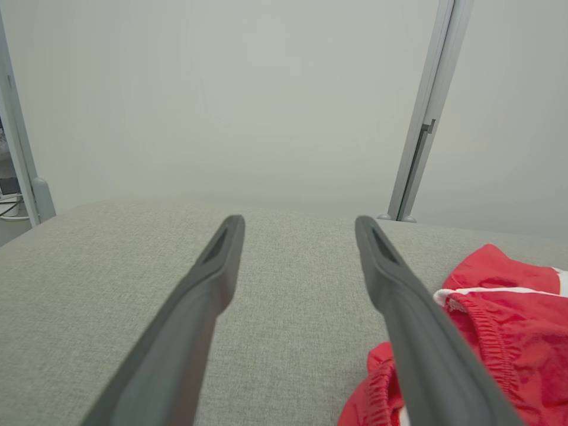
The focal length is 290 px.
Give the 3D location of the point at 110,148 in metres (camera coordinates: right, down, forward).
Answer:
(-0.466, -0.175, 0.809)

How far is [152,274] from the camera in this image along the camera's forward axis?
325 mm

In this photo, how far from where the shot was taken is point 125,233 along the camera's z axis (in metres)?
0.403

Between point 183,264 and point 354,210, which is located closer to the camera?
point 183,264

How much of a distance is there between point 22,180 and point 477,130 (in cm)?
128.5

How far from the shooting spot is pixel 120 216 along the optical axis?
45.7 cm

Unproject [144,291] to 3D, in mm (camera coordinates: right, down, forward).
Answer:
(-138, 78, 302)

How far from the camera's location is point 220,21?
63.4 cm

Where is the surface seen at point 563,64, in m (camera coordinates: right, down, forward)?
(0.625, -0.334, 0.571)

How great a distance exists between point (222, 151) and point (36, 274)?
1.678ft

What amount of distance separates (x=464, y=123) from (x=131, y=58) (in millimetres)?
813

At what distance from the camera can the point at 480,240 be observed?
1.430 ft

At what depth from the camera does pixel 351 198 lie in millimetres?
781

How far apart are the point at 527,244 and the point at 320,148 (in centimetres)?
47.3

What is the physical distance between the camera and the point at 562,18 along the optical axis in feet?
1.750

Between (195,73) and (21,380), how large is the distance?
65.5 cm

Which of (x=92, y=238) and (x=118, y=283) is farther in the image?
(x=92, y=238)

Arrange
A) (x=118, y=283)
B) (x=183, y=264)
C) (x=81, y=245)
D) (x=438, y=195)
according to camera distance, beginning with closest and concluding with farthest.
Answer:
1. (x=118, y=283)
2. (x=183, y=264)
3. (x=81, y=245)
4. (x=438, y=195)

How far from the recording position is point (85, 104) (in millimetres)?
763

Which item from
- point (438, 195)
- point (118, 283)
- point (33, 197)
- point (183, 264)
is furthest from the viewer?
point (33, 197)

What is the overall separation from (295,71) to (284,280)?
1.723 ft

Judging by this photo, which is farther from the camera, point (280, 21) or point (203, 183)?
point (203, 183)

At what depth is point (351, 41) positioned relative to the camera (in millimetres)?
615
